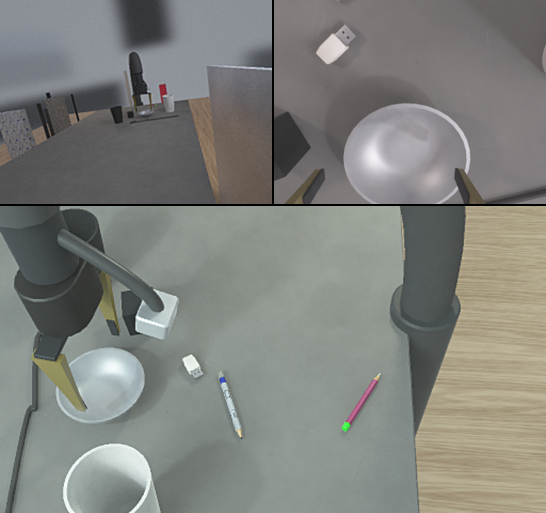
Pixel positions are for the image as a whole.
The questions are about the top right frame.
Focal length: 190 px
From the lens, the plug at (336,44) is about 5.9 inches away.
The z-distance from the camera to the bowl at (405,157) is 7.5 inches.
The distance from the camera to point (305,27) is 6.1 inches.
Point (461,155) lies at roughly 6.6 inches from the camera.
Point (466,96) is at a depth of 6.9 inches.
